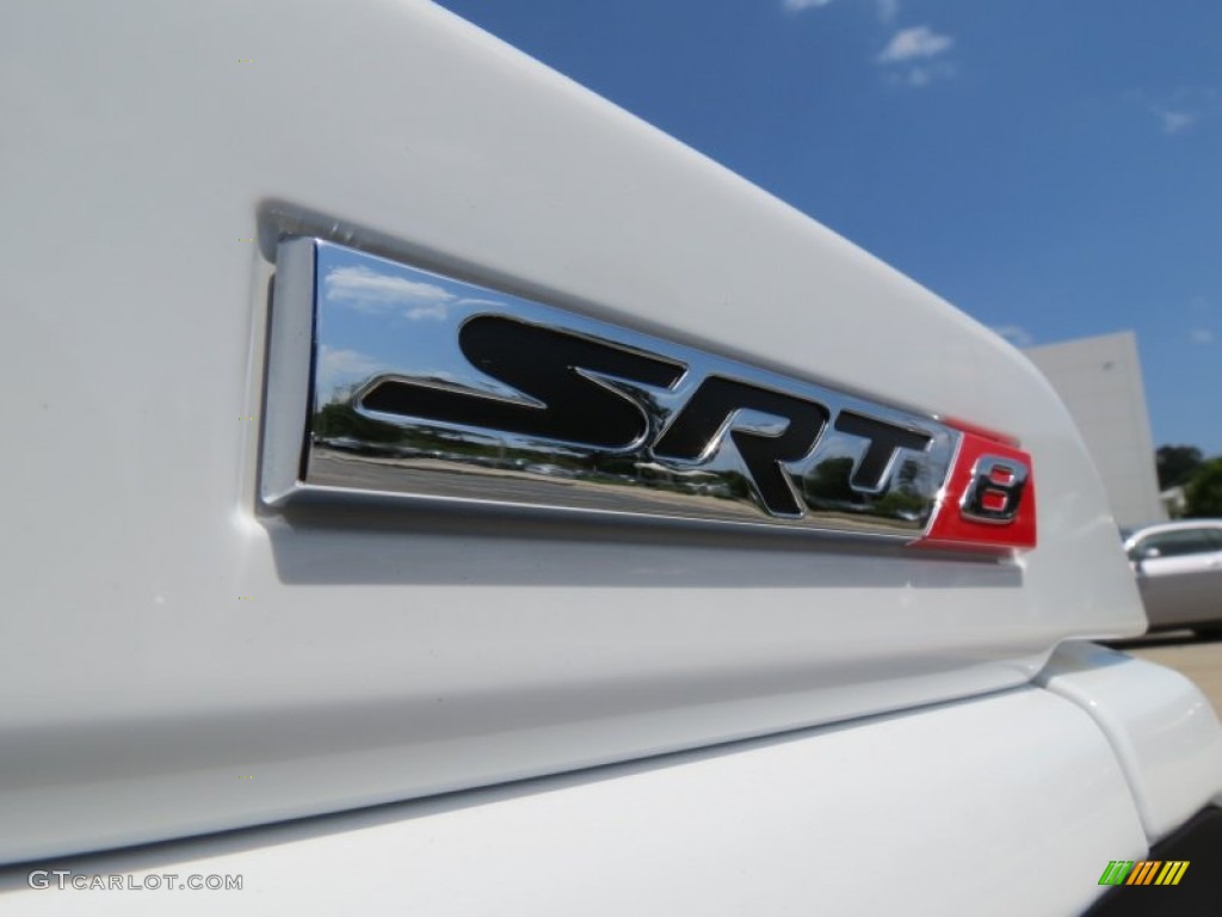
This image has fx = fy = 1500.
The distance from the camera to the red badge accent is 12.2 inches.
The straight-line distance between the red badge accent at (986, 499) and the srt8 badge at (598, 416) is 4.6 inches.
The srt8 badge and point (1045, 570) differ in depth, and the closer of them is the srt8 badge.
The segment joining point (1045, 570) and point (392, 594) has a length of 7.1 inches.
Seen from the camera, of point (392, 594) and point (10, 439) the further one is point (392, 594).
The real-world distance between point (10, 439) and point (396, 209) is approximately 2.4 inches.
The image puts point (396, 209) at a depth of 8.2 inches.
